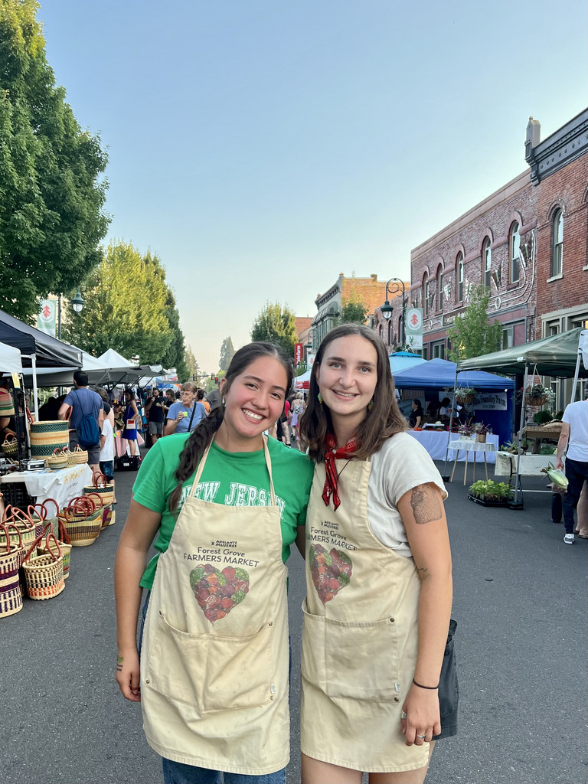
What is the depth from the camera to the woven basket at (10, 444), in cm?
715.6
